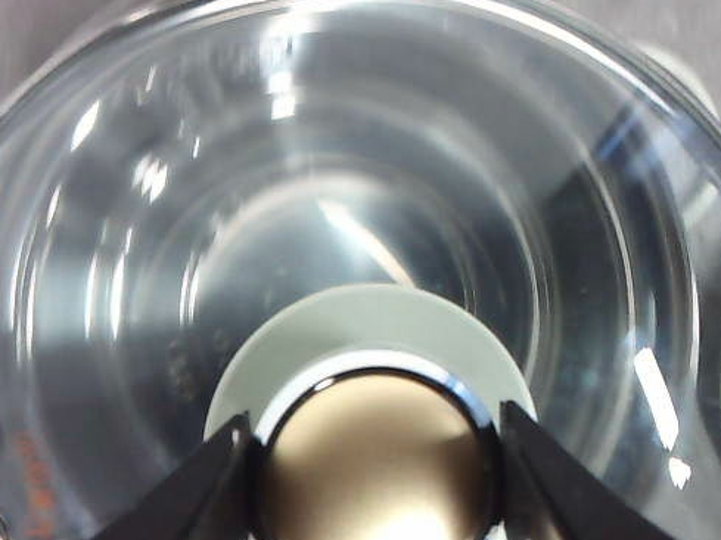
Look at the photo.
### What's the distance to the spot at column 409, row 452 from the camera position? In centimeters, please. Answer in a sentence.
From where the picture was taken, the spot at column 409, row 452 is about 11.6 cm away.

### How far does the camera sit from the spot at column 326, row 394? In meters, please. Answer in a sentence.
The estimated depth of the spot at column 326, row 394 from the camera is 0.117 m.

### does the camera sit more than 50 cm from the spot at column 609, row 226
no

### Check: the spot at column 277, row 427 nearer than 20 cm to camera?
yes

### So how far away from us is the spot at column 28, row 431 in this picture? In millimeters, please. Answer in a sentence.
From where the picture was taken, the spot at column 28, row 431 is about 200 mm away.

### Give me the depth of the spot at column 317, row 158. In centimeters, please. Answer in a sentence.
From the lens, the spot at column 317, row 158 is about 28.2 cm away.

